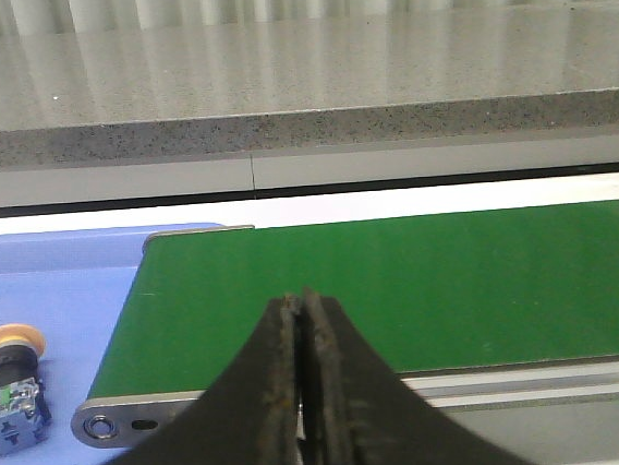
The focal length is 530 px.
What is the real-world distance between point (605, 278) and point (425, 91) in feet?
1.02

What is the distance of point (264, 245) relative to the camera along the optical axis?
0.36 metres

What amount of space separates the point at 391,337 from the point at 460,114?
335mm

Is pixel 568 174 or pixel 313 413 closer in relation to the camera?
pixel 313 413

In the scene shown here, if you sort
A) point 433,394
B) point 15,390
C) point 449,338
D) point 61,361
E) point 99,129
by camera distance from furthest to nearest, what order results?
1. point 99,129
2. point 61,361
3. point 15,390
4. point 449,338
5. point 433,394

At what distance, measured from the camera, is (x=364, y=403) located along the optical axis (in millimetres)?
75

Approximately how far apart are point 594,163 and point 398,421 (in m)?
0.61

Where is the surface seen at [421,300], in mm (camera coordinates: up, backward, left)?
(-38, -305, -63)

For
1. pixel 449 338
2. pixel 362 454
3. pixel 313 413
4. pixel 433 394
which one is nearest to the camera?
pixel 362 454

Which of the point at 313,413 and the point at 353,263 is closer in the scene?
the point at 313,413

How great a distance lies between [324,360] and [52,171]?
1.778 ft

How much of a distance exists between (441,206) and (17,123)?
43.7cm

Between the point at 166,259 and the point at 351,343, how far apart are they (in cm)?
27.8

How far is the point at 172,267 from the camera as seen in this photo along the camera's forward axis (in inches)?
13.58

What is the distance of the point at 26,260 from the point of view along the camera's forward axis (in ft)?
1.51

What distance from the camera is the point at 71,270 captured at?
466 millimetres

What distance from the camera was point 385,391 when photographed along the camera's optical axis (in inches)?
3.12

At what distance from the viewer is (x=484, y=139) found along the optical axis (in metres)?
0.56

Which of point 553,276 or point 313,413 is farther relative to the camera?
point 553,276

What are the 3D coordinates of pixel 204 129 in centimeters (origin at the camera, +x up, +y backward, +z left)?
(10.4, -53.3, 10.6)

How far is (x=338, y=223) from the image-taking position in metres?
0.39

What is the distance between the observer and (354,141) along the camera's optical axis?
0.55 m

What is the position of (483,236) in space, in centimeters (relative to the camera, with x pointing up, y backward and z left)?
(-0.2, -36.0, -11.6)
